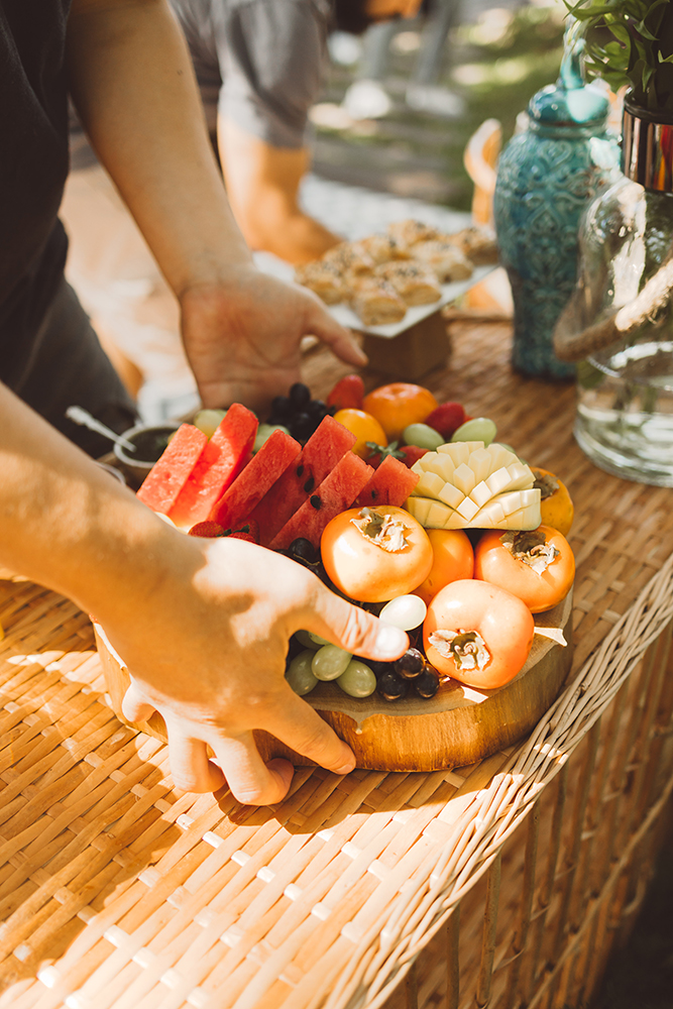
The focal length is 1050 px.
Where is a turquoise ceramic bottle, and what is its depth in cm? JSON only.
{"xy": [552, 203], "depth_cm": 98.3}
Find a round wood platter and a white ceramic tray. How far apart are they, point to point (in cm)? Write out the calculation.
Round wood platter: at (413, 716), depth ≈ 68.0 cm
White ceramic tray: at (393, 327), depth ≈ 106.4 cm
Offset across the image ≈ 31.9 cm
Depth offset = 106.4 - 68.0 = 38.4 cm
Total distance = sqrt(offset across the image^2 + depth offset^2) = sqrt(31.9^2 + 38.4^2) = 49.9 cm
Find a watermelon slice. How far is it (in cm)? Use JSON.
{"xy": [303, 477], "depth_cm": 77.9}
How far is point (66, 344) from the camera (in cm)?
108.9
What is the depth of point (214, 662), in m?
0.598
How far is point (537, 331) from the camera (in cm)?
107.2
